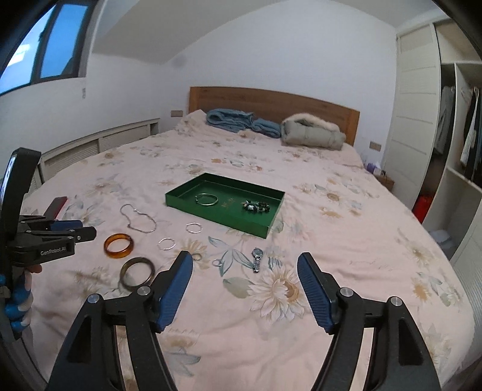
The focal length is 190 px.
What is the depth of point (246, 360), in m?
0.19
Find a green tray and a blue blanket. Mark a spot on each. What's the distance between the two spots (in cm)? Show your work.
Green tray: at (223, 216), depth ≈ 44.0 cm
Blue blanket: at (230, 120), depth ≈ 152.3 cm
Gap in the image plane ≈ 78.5 cm
Depth gap = 152.3 - 44.0 = 108.3 cm
Total distance = √(gap in the image plane² + depth gap²) = √(78.5² + 108.3²) = 133.8 cm
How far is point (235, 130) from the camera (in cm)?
152.8
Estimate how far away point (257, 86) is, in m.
1.66
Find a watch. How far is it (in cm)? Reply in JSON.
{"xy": [256, 253], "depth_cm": 38.0}
